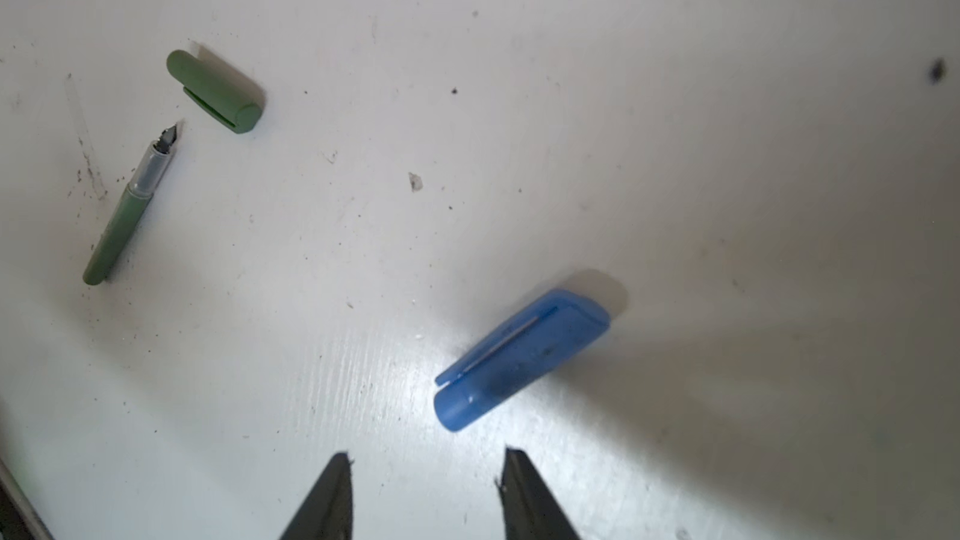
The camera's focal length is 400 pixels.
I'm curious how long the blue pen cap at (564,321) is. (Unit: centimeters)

6.0 cm

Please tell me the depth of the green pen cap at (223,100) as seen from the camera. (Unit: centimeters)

17.1 cm

